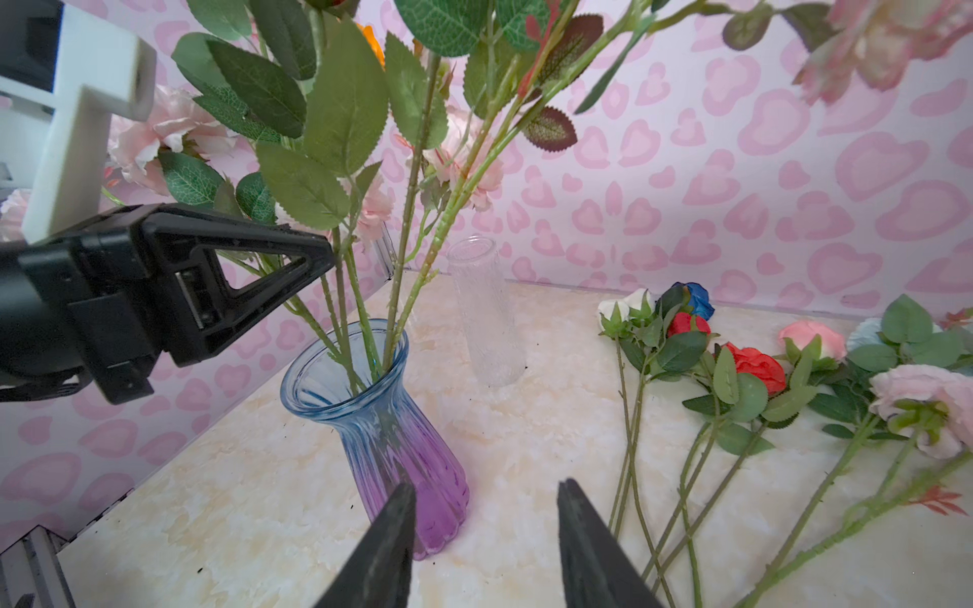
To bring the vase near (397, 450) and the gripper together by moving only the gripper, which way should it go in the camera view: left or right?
Left
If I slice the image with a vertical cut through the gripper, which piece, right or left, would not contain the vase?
Right
